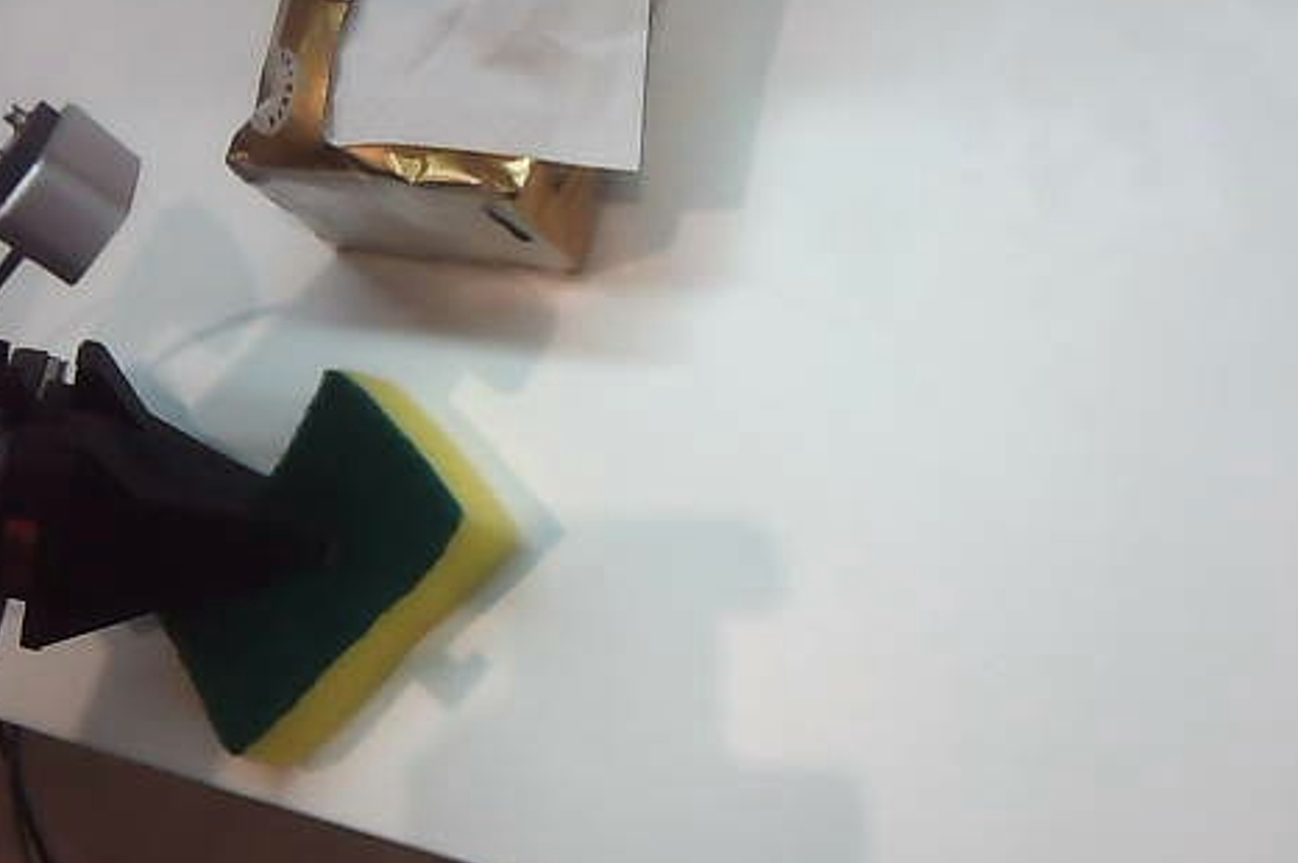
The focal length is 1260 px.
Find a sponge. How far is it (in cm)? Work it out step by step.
Pixel: (346, 558)
Opposite edges: (196, 689), (451, 435)
Apparent size = sqrt((451 - 196)^2 + (689 - 435)^2) = 360 px
True size ≈ 10.8 cm
Distance = focal length * true size / apparent size = 1260 * 10.8 / 360 = 37.8 cm
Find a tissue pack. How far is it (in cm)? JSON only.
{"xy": [430, 151], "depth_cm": 34.3}
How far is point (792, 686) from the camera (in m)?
0.33
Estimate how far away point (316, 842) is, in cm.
144.0
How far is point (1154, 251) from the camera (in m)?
0.32
